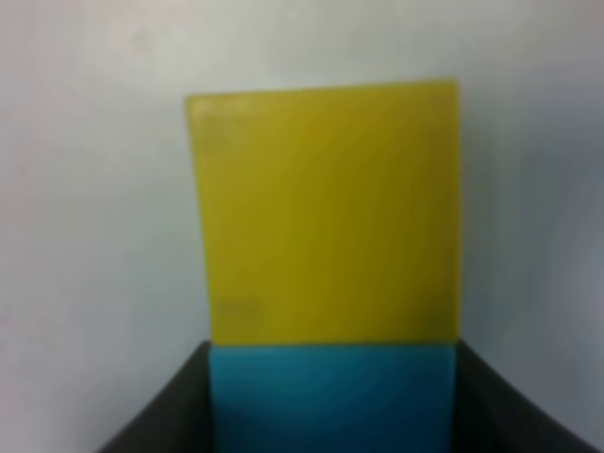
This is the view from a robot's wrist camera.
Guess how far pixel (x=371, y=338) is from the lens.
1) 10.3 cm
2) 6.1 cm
1
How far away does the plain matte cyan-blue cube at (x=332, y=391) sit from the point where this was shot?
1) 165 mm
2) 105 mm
2
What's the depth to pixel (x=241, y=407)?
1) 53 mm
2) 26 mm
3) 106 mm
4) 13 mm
3
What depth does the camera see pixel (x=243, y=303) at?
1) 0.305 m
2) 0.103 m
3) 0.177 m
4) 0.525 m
2
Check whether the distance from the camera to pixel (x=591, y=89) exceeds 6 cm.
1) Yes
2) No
1
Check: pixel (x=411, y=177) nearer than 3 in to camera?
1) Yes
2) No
2
